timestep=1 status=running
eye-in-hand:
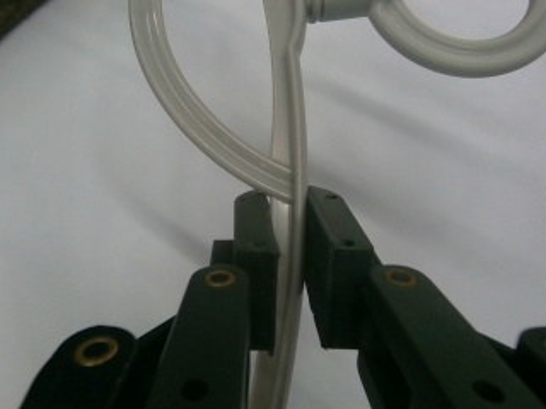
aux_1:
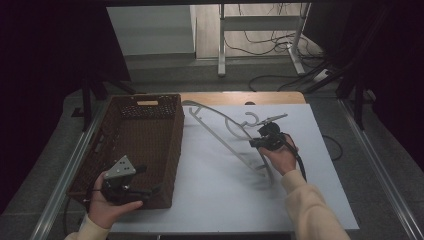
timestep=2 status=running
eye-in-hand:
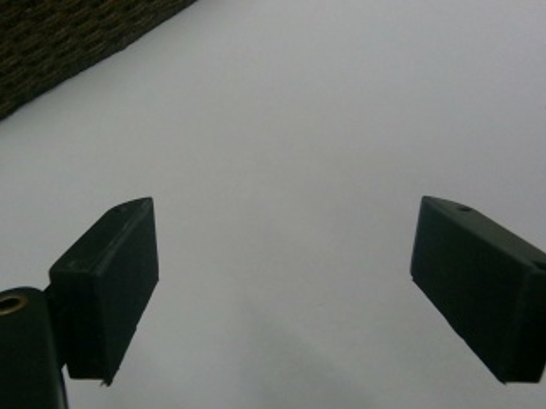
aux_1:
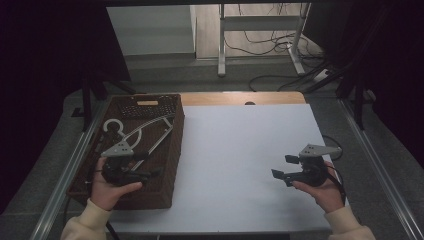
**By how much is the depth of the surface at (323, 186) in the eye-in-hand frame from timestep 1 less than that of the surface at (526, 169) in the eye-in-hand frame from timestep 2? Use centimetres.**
4.0 cm

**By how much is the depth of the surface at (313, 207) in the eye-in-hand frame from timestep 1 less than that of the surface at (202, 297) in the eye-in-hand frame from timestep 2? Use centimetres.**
11.2 cm

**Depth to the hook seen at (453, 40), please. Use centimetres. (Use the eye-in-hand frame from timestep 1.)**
10.0 cm

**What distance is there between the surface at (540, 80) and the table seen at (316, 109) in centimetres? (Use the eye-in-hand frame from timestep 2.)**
15.3 cm

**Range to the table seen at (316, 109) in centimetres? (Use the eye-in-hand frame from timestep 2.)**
27.5 cm

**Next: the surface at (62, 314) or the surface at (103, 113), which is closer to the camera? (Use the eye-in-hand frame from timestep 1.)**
the surface at (62, 314)

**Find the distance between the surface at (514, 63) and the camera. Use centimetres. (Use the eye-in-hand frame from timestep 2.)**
27.9 cm

